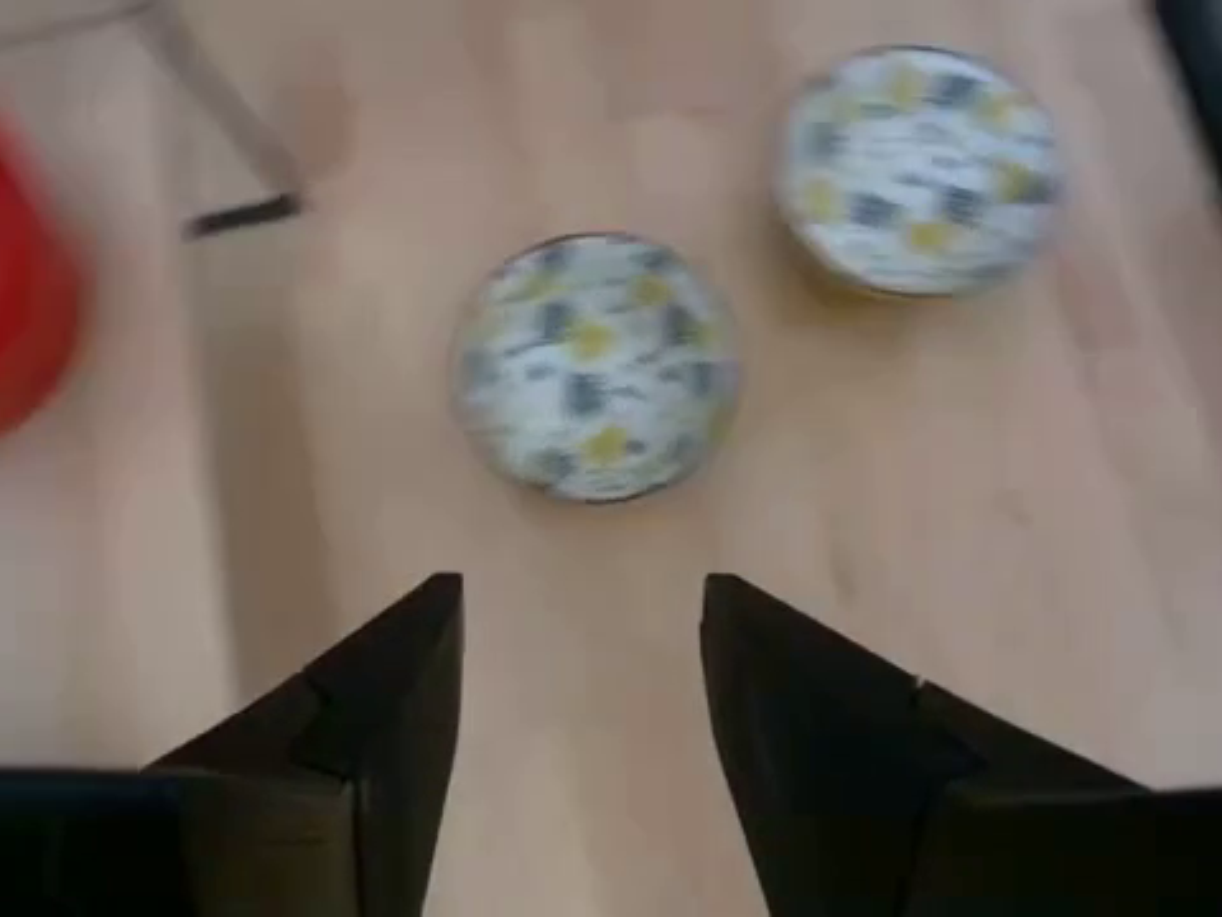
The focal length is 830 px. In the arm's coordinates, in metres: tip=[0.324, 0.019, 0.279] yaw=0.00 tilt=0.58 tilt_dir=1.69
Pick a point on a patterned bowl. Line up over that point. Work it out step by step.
Patterned bowl: at (596, 360)
Spot straight below the gripper: (585, 646)
Offset right in the image ≈ 0.009 m
Offset up in the image ≈ 0.136 m
Image right, in the arm's axes = (cos(yaw), sin(yaw)) = (cos(0.00), sin(0.00)) = (1.000, 0.000)
Image up, in the arm's axes = (-sin(yaw), cos(yaw)) = (0.000, 1.000)
Move = offset right * image right + offset up * image up = 0.009 * (1.000, 0.000) + 0.136 * (0.000, 1.000) = (0.009, 0.136) m
Target = tip + move = (0.324, 0.019) + (0.009, 0.136) = (0.333, 0.155) m
Distance to move = sqrt(0.009^2 + 0.136^2) = 0.136 m
Lined up to begin with (within 0.02 m)? 0.136 >= 0.02, so no
